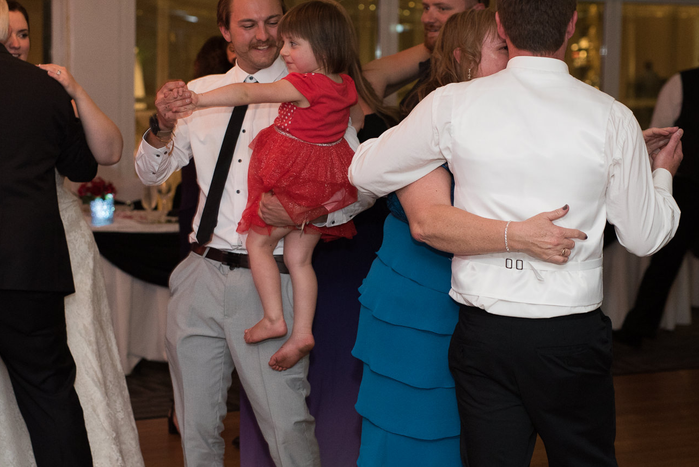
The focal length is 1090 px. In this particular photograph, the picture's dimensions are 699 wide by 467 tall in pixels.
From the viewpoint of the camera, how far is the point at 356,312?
140 inches

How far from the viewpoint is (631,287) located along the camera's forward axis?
7103 millimetres

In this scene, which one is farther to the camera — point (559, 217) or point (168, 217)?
point (168, 217)

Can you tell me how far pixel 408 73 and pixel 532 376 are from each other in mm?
1597

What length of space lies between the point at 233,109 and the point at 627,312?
4.53m

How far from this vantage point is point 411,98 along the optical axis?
284 cm

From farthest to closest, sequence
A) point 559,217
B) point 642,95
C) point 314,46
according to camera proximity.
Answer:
1. point 642,95
2. point 314,46
3. point 559,217

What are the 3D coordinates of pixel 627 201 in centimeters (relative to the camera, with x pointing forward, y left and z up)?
(221, -56, 6)

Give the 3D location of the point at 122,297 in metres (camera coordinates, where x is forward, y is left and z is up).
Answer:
(5.72, 1.18, -0.33)

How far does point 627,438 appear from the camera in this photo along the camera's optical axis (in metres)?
4.72

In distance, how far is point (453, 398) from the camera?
2.56 metres

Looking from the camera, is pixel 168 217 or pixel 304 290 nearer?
pixel 304 290

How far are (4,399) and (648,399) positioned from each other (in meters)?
3.19

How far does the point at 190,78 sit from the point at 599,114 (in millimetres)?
6438

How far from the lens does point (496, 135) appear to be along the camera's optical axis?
2.18m

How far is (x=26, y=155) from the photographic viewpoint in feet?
10.3

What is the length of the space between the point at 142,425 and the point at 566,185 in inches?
128

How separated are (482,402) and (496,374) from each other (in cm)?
8

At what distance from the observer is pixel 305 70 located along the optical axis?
2825mm

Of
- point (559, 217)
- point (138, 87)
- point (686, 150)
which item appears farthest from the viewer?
point (138, 87)

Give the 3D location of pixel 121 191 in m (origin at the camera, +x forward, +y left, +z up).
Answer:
(7.69, 1.60, 0.29)

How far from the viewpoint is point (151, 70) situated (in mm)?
8088

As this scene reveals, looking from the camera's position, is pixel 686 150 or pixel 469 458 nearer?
pixel 469 458
